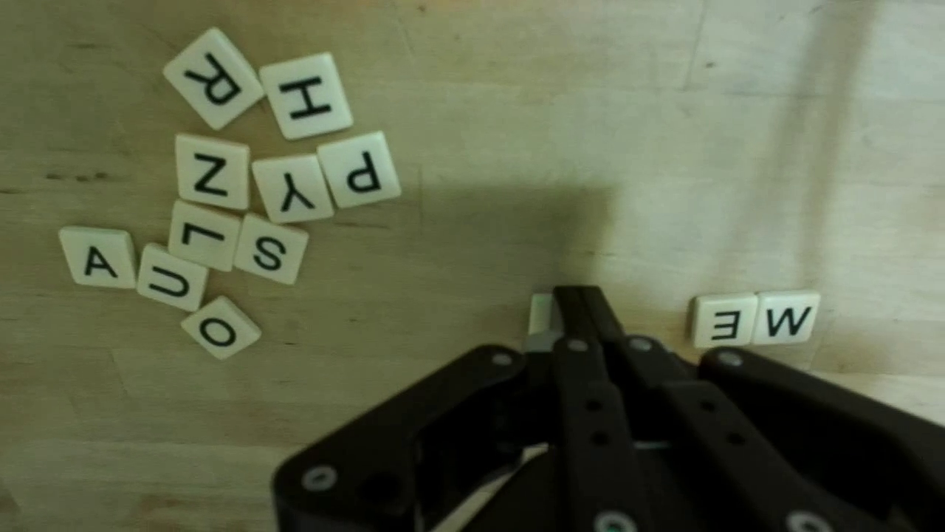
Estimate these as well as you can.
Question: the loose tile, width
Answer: about 1.9 centimetres

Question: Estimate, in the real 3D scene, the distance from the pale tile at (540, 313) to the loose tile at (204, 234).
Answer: about 10.5 centimetres

